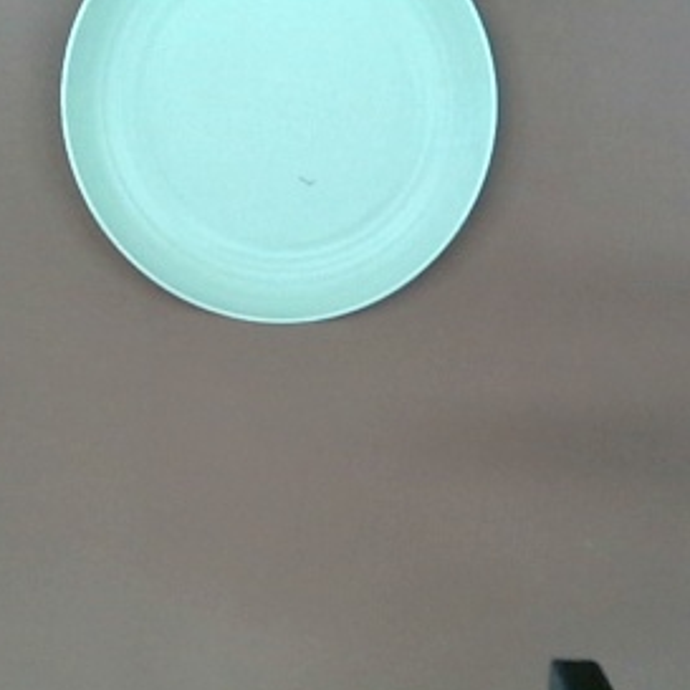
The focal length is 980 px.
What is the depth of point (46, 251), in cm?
54.7
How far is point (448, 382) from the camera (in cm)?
56.6
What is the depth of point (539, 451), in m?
0.576
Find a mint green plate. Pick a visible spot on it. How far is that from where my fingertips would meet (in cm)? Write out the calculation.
Where the fingertips would meet: at (270, 681), depth ≈ 16.4 cm
Mint green plate: at (279, 102), depth ≈ 52.1 cm
Forward = object depth - fingertip depth = 52.1 - 16.4 = 35.7 cm
Right of the fingertips ≈ -1.9 cm
Down from the fingertips ≈ -17.8 cm
Straight-line distance = √(forward² + right² + down²) = √(35.7² + (-1.9)² + (-17.8)²) = 39.9 cm
